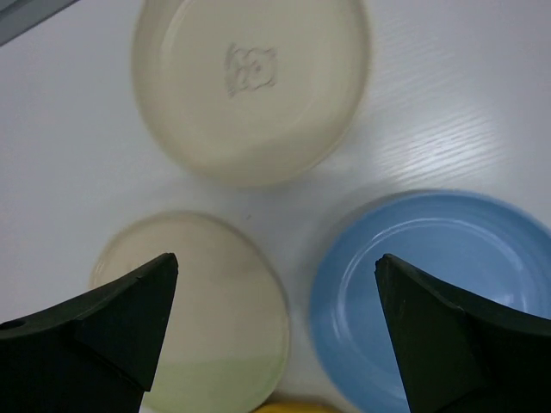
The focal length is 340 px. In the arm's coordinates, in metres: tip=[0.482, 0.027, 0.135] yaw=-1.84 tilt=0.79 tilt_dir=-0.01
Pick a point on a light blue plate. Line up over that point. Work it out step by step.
Light blue plate: at (469, 240)
Going straight down, the gripper lands at: (318, 219)
Offset right in the picture ≈ 0.119 m
Offset up in the picture ≈ -0.013 m
Picture right, in the arm's axes = (cos(yaw), sin(yaw)) = (cos(-1.84), sin(-1.84)) = (-0.266, -0.964)
Picture up, in the arm's axes = (-sin(yaw), cos(yaw)) = (0.964, -0.266)
Move = offset right × picture right + offset up × picture up = 0.119 × (-0.266, -0.964) + (-0.013) × (0.964, -0.266) = (-0.044, -0.111) m
New position = tip + move = (0.482, 0.027) + (-0.044, -0.111) = (0.438, -0.084) m
Length of the move = √((-0.044)² + (-0.111)²) = 0.119 m
Lined up already (within 0.02 m)? 0.119 ≥ 0.02, so no
